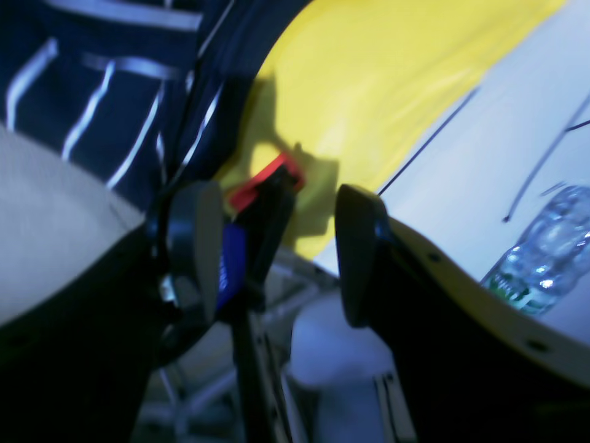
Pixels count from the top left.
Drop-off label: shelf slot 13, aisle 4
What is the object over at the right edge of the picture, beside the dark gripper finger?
It is a clear bottle lying on the white surface.
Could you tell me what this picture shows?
A gripper's dark fingers reach towards a white table with yellow fabric, dark striped fabric and a clear plastic bottle around it.
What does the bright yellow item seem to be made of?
Fabric
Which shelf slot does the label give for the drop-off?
Slot 13
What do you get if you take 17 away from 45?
Taking 17 away from 45 leaves 28.
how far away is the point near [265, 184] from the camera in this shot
23.3 centimetres.
